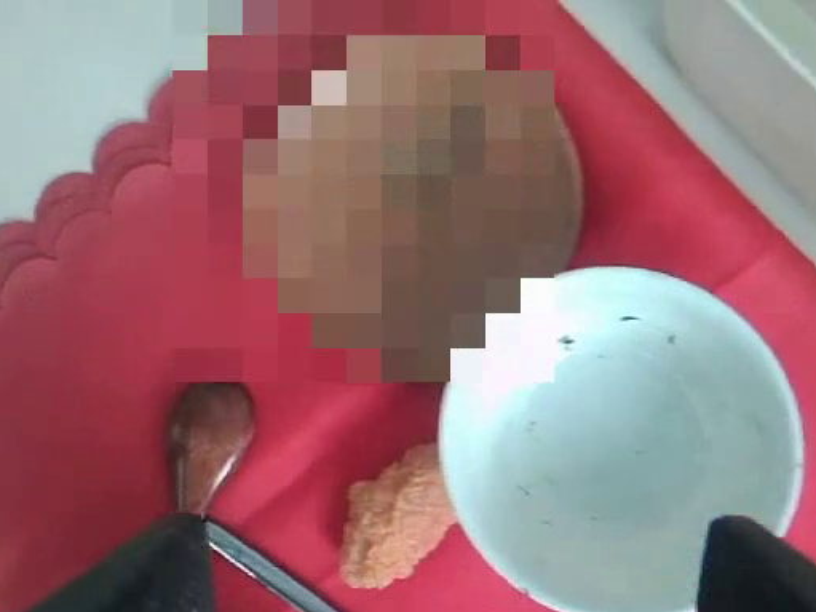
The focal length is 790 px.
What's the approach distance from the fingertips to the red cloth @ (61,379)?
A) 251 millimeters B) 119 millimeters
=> A
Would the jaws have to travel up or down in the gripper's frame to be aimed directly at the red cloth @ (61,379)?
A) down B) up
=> A
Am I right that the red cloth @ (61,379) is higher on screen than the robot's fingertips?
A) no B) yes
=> B
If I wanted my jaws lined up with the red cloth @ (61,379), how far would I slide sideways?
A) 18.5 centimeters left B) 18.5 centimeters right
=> A
